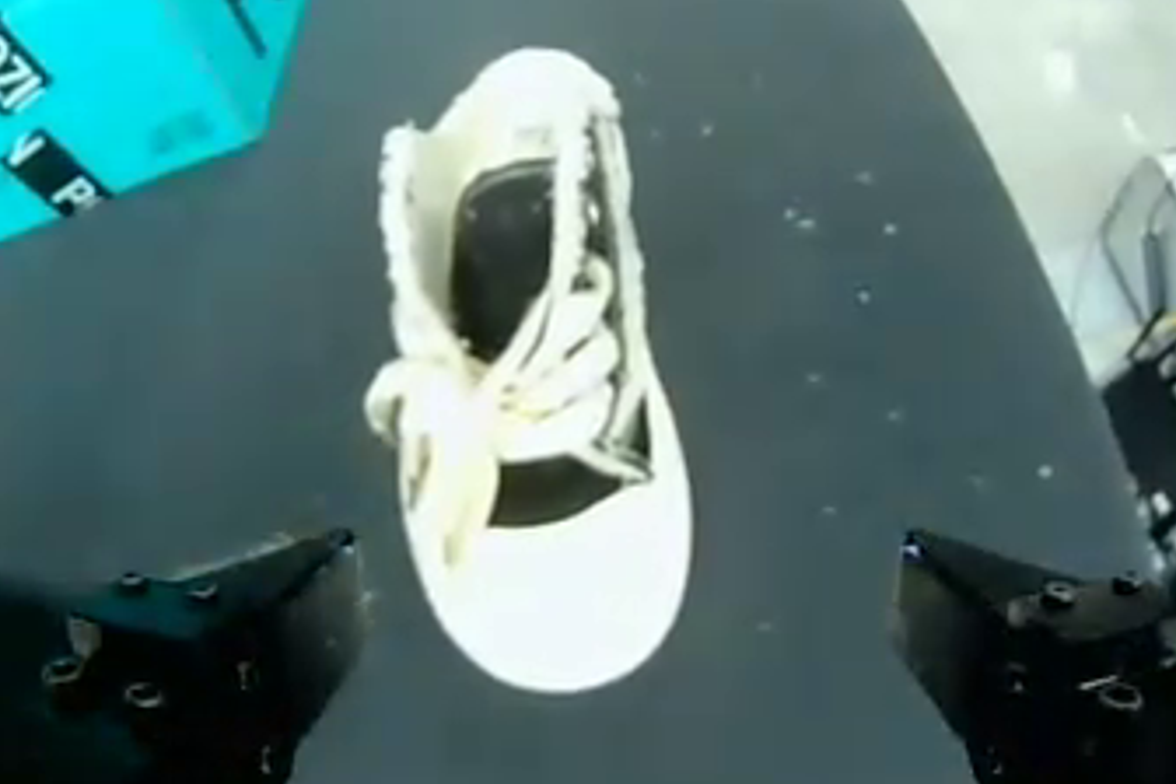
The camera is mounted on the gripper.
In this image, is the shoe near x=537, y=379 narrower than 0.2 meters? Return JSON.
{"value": true}
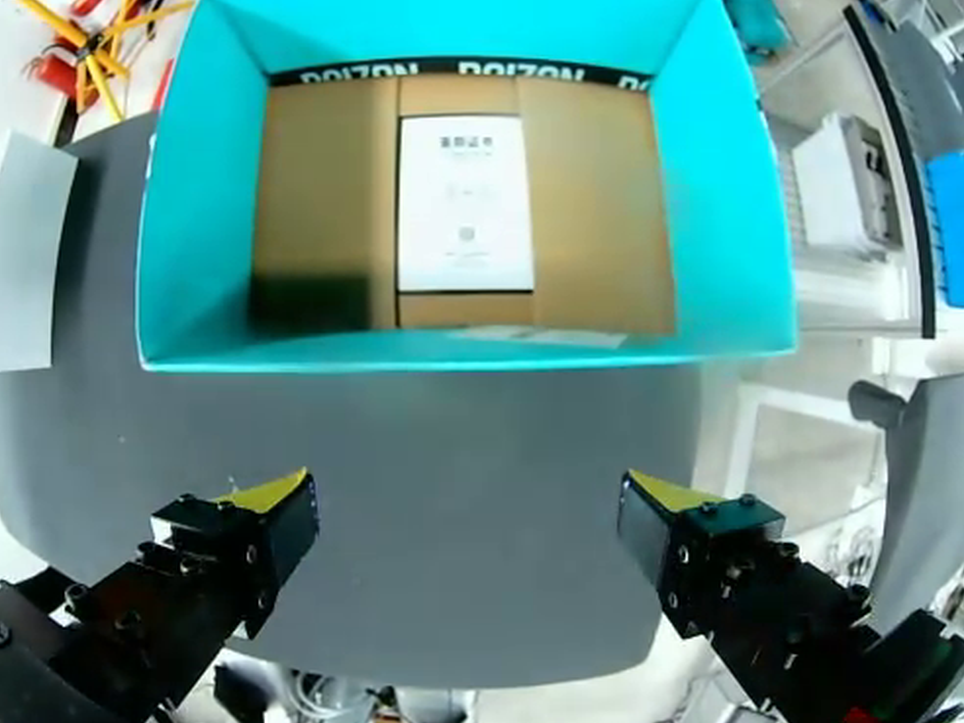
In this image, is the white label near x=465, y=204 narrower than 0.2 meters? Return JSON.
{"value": true}
